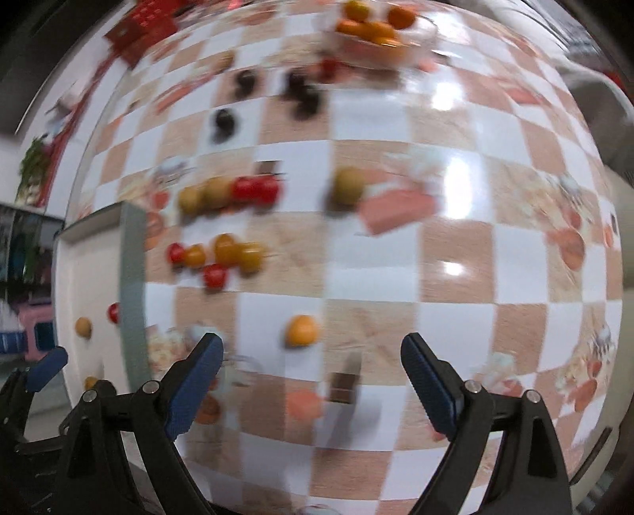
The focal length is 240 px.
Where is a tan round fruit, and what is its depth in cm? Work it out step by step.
Position in the image: (348, 185)
Endpoints: (333, 183), (364, 189)
Span in pixels = √((364 - 333)² + (189 - 183)²) = 32 px
True span ≈ 2.1 cm
Depth = focal length × true span / span in pixels = 240 × 2.1 / 32 = 15.8 cm
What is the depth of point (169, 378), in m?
0.072
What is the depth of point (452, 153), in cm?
16.2
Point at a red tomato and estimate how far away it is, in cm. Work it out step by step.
Position in the image: (214, 274)
Endpoints: (214, 263), (214, 289)
Span in pixels = 289 - 263 = 26 px
True span ≈ 2.0 cm
Depth = focal length × true span / span in pixels = 240 × 2.0 / 26 = 18.5 cm
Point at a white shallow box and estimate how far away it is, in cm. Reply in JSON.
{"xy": [109, 279], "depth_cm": 21.0}
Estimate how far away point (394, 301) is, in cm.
16.3
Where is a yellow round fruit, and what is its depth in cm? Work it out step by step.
Position in the image: (302, 329)
Endpoints: (286, 330), (319, 330)
Span in pixels = 319 - 286 = 33 px
True span ≈ 2.1 cm
Depth = focal length × true span / span in pixels = 240 × 2.1 / 33 = 15.3 cm
